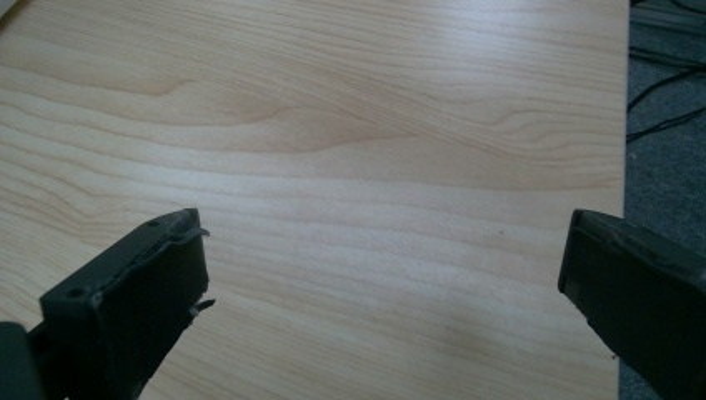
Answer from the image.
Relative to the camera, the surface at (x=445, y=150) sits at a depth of 15.5 cm.
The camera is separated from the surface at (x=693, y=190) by 83.2 cm.
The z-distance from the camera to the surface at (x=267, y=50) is 17.7 cm.
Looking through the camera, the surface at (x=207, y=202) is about 14.7 cm away.
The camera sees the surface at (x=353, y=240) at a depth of 14.0 cm.
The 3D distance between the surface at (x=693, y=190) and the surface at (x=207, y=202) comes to 109.1 cm.
